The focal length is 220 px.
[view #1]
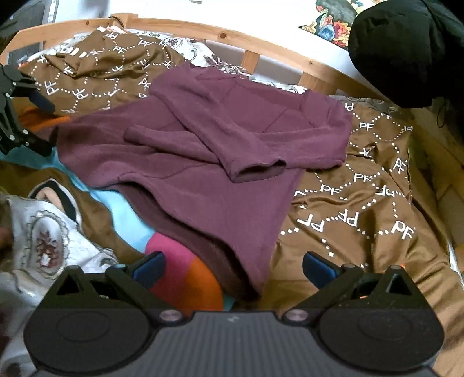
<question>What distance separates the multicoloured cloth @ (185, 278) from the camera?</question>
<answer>About 141mm.</answer>
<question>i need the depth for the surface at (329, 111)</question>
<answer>About 422mm.</answer>
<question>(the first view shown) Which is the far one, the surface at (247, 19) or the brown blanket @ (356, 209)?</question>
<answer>The surface at (247, 19).</answer>
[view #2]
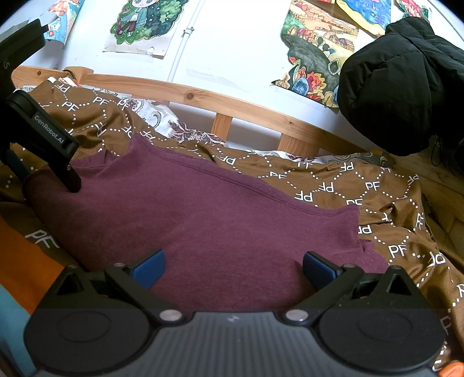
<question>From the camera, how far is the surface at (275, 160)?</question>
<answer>About 425mm.</answer>
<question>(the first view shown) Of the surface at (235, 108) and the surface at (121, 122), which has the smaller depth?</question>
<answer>The surface at (121, 122).</answer>
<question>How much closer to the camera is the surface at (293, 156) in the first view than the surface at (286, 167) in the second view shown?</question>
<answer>96mm.</answer>
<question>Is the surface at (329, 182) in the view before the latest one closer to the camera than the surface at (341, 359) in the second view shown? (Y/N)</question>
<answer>N.</answer>
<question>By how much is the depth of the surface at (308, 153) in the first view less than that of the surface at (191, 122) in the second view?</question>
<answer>233mm.</answer>
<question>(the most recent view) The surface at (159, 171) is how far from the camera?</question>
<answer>About 287mm.</answer>
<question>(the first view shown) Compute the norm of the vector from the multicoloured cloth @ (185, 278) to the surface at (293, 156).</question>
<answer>About 258mm.</answer>
